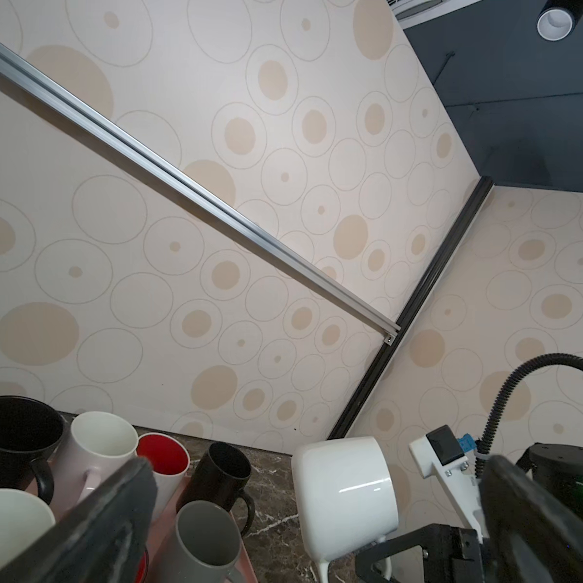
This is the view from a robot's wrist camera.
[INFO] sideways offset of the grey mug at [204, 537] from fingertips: left by 134 mm
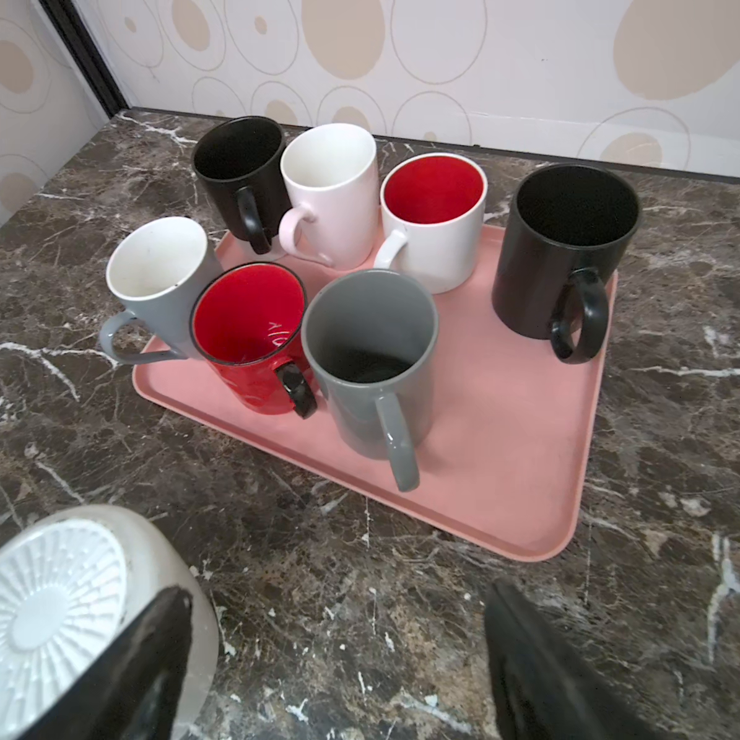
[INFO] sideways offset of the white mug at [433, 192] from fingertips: right by 85 mm
